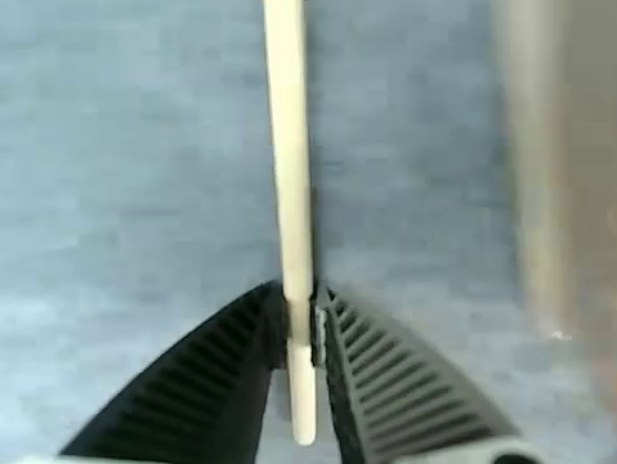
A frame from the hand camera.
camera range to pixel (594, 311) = 4.8 in
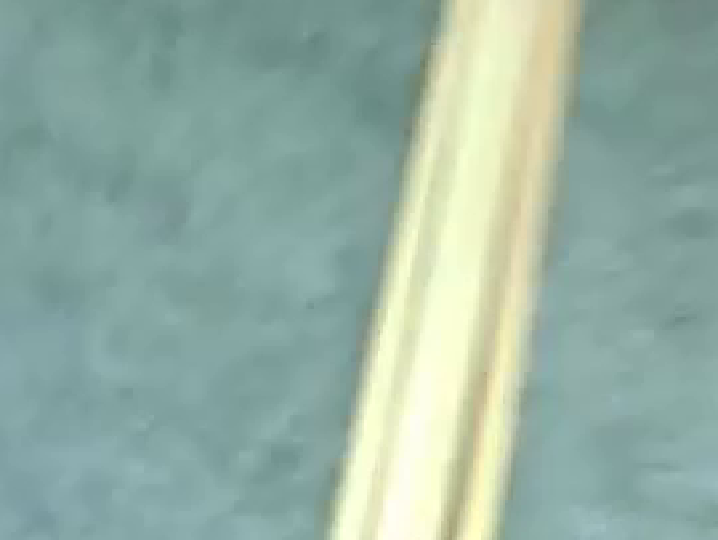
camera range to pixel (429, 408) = 8.1 in
